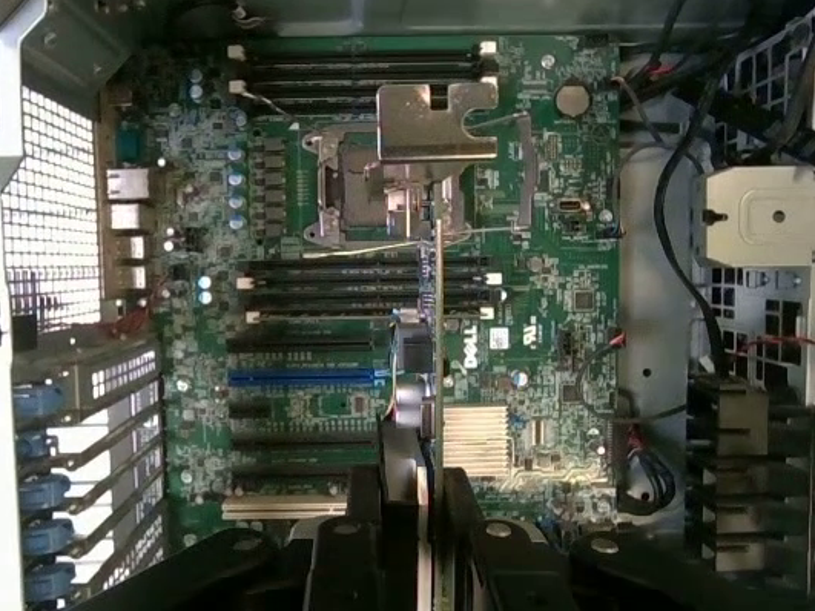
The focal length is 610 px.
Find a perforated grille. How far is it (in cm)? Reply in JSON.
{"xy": [51, 195], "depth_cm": 28.4}
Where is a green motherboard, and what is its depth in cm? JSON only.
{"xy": [273, 326], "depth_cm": 37.4}
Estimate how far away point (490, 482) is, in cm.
37.8
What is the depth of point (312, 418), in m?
0.377
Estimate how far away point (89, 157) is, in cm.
32.6
